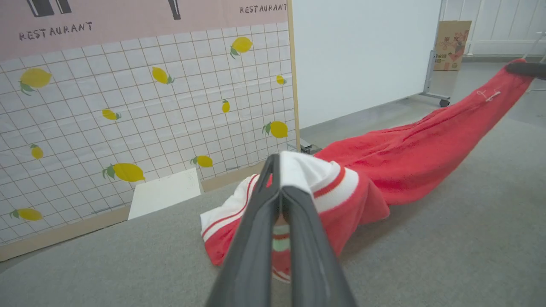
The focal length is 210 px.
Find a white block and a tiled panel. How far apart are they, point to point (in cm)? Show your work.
White block: at (164, 192), depth: about 71.9 cm
Tiled panel: at (149, 106), depth: about 67.6 cm
Offset across the image: about 29.1 cm
Depth offset = 71.9 - 67.6 = 4.3 cm
Straight-line distance = sqrt(offset across the image^2 + depth offset^2) = sqrt(29.1^2 + 4.3^2) = 29.4 cm
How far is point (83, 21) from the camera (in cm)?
52.5
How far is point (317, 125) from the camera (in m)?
1.258
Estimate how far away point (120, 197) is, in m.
0.759
